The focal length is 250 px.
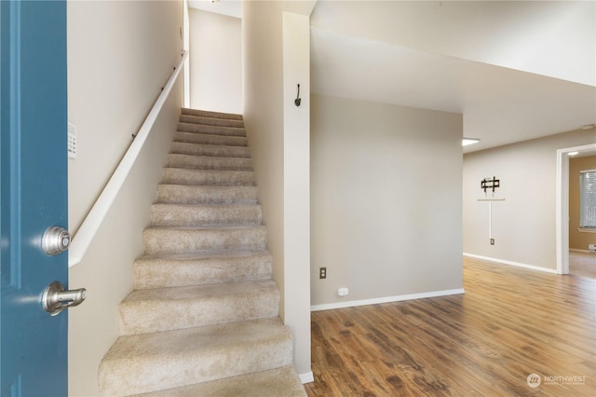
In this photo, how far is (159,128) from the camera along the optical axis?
2.20m

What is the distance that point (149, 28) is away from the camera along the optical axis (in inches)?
75.0

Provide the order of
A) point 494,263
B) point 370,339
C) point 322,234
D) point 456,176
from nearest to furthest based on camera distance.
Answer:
point 370,339, point 322,234, point 456,176, point 494,263

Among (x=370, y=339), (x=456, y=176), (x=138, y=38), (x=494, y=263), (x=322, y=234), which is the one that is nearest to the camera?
(x=138, y=38)

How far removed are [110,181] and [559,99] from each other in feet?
13.8

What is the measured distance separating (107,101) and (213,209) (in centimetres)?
108

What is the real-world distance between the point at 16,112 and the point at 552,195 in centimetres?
607

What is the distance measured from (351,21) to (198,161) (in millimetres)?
1881

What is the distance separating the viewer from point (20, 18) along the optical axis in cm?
48

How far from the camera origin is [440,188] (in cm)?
328

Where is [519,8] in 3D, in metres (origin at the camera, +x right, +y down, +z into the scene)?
(1.70, -1.46, 1.93)

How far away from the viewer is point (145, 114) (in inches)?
70.4

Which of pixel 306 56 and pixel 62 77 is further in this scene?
pixel 306 56

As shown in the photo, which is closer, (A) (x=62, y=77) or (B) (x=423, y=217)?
(A) (x=62, y=77)

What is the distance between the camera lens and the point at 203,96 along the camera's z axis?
16.8ft

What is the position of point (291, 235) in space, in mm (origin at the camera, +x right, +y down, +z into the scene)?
(-38, 233, 1585)

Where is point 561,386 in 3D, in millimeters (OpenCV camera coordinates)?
(1695, 1209, 1612)

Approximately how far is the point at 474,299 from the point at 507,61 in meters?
2.60

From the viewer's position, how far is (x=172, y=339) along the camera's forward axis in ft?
4.32

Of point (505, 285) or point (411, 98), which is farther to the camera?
point (505, 285)

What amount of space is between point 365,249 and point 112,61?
2.73 meters

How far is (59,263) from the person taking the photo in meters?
0.60

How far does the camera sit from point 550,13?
2.05 meters
